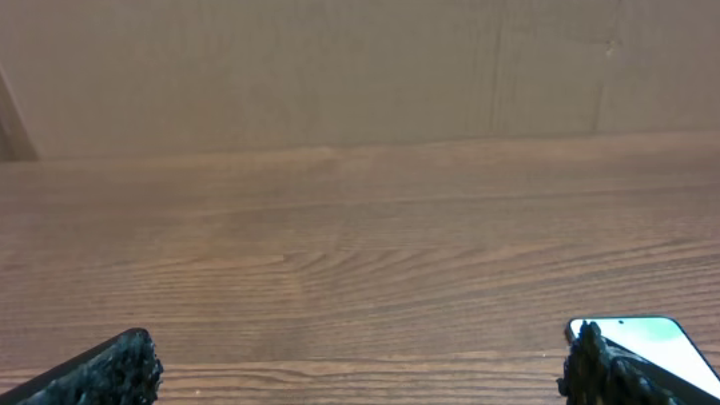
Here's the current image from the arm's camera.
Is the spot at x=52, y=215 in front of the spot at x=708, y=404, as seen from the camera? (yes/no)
no
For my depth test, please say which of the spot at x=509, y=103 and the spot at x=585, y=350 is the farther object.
the spot at x=509, y=103
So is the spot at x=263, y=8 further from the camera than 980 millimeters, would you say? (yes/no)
no
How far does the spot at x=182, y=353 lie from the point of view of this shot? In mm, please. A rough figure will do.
about 318 millimeters
